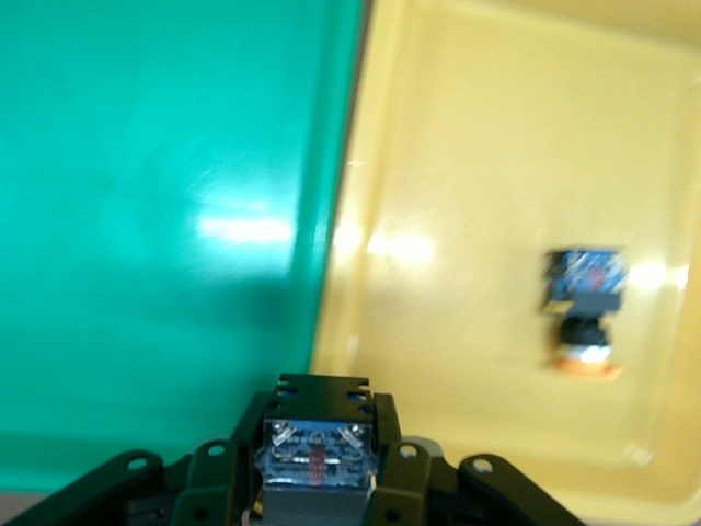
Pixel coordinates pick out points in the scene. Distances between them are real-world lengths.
The distance from the spot at (673, 347) to the spot at (462, 72) is 23 cm.
Between the spot at (338, 75) and the spot at (676, 233), the more distant from the lens is the spot at (676, 233).
The depth gap between the spot at (78, 253) and the farther spot at (673, 347) is 4 cm.
The distance between the camera and the spot at (462, 72) comes out to 27 cm.
Of the two, the spot at (211, 256) and the spot at (341, 398), the farther is the spot at (211, 256).
